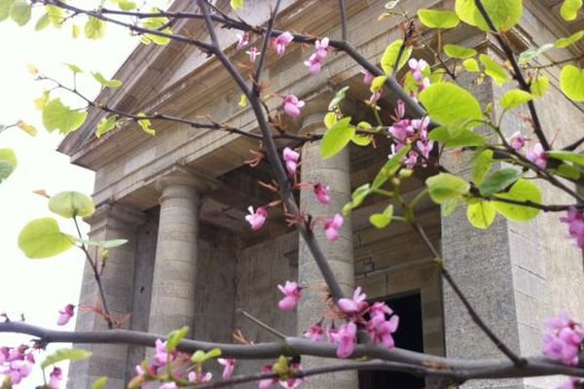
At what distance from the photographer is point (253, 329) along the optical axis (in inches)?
671

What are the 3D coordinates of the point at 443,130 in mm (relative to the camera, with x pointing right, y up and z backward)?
(472, 199, -2225)

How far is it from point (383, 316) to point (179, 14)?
1.98 metres

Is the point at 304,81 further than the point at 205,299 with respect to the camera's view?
No

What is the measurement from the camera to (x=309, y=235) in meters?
2.21

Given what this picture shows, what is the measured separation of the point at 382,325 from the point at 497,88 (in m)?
7.27

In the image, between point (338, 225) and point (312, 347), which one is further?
point (338, 225)

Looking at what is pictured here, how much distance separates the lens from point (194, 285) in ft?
45.4

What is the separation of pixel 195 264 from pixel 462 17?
11.5 meters

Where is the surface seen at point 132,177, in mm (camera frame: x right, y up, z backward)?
(-3473, 372, -15562)

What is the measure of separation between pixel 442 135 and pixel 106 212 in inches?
575

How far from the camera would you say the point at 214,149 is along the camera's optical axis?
1351 cm

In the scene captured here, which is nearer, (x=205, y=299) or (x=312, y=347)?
(x=312, y=347)

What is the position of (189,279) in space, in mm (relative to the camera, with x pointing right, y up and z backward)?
(-1972, -1635, -13695)

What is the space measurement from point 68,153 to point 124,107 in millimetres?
2294

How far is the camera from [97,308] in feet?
7.13

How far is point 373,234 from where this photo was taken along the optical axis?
15516 mm

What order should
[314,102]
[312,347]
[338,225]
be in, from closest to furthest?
[312,347] → [338,225] → [314,102]

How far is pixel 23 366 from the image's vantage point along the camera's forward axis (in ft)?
7.70

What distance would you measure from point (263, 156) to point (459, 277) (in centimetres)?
590

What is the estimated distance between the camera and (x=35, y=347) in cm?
217

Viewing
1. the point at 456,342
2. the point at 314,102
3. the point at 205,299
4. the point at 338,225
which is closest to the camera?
the point at 338,225

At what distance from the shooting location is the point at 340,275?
32.4 ft
